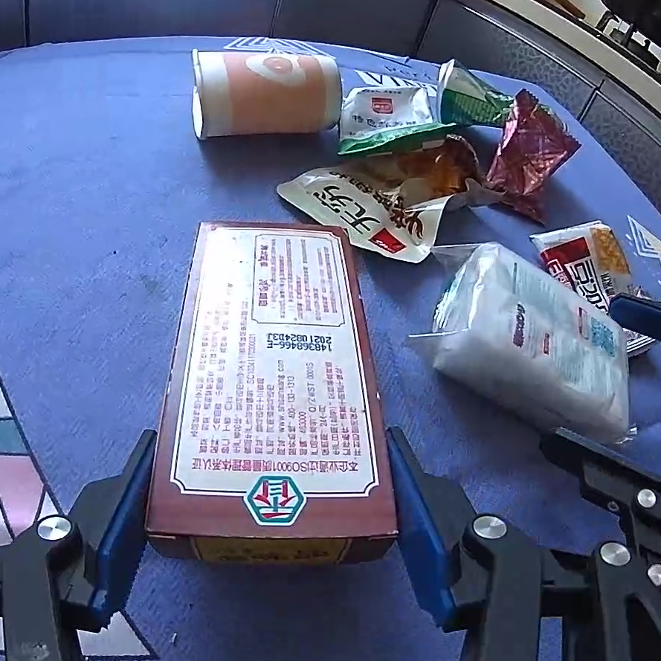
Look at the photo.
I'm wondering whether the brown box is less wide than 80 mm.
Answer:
yes
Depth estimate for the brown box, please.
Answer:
~124 mm
